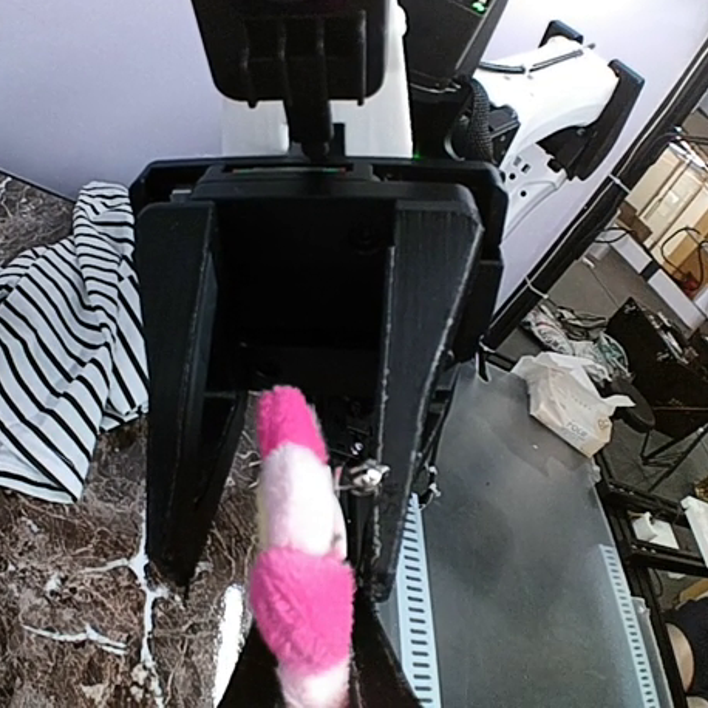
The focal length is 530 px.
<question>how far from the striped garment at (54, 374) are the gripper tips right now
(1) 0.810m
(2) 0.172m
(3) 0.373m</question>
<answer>(3)</answer>
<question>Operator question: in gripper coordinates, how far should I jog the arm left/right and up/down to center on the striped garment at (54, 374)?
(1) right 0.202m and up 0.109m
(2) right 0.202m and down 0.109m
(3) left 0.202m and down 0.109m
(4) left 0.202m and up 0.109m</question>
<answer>(3)</answer>
